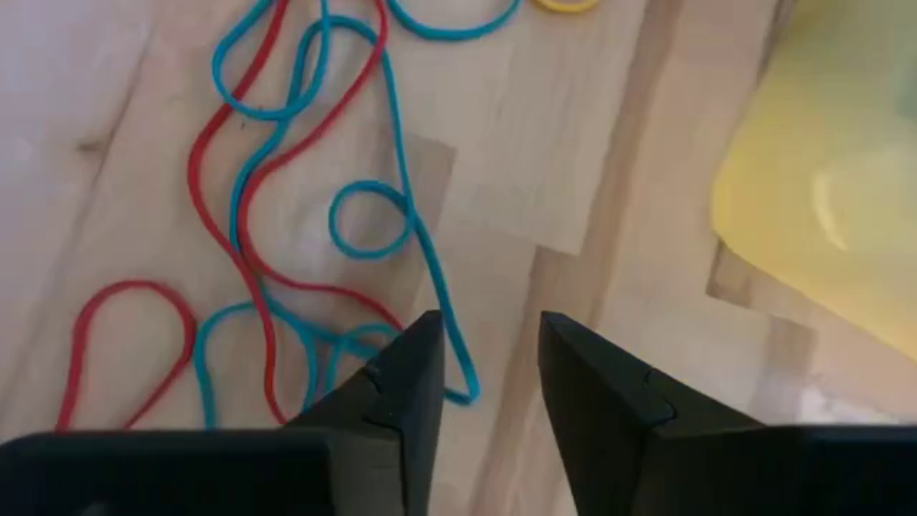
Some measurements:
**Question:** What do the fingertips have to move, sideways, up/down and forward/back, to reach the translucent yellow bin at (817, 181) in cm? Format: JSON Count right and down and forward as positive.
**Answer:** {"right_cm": 10.9, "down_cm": -2.5, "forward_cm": 5.7}

